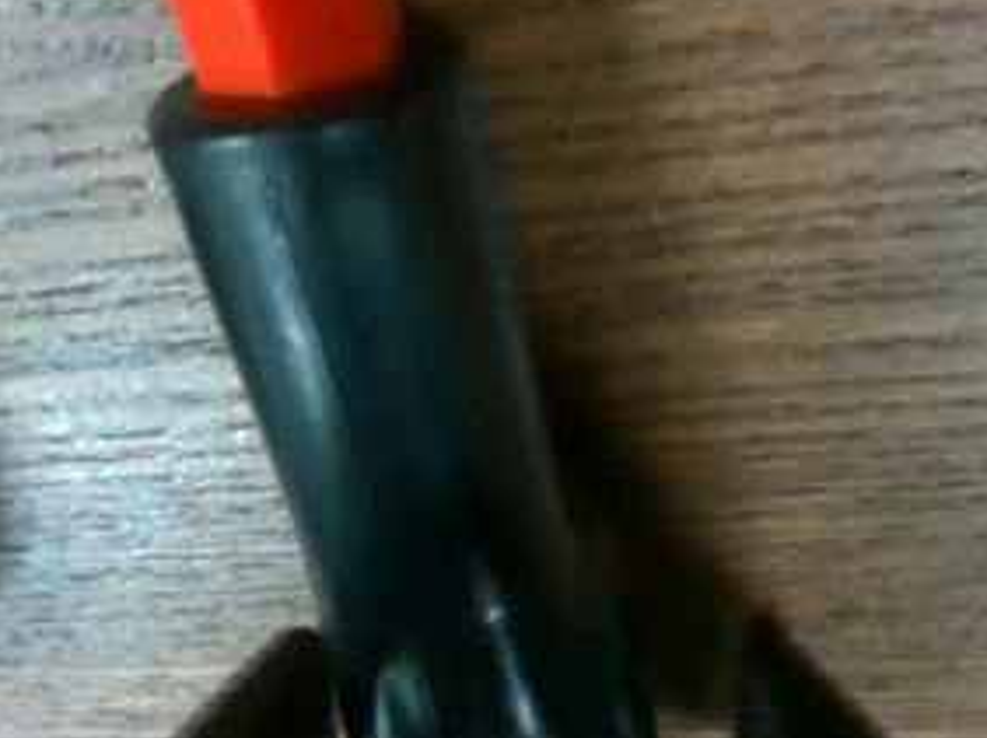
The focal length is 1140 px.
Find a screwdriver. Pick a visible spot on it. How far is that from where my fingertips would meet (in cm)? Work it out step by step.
Where the fingertips would meet: at (533, 685), depth ≈ 9.5 cm
Screwdriver: at (316, 127), depth ≈ 5.6 cm
Forward = object depth − fingertip depth = 5.6 − 9.5 = -3.9 cm
Right of the fingertips ≈ -1.1 cm
Down from the fingertips ≈ -4.2 cm
Straight-line distance = √(forward² + right² + down²) = √((-3.9)² + (-1.1)² + (-4.2)²) = 5.8 cm
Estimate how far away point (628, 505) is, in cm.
8.7
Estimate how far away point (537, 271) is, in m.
0.078
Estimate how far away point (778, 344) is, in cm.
7.9
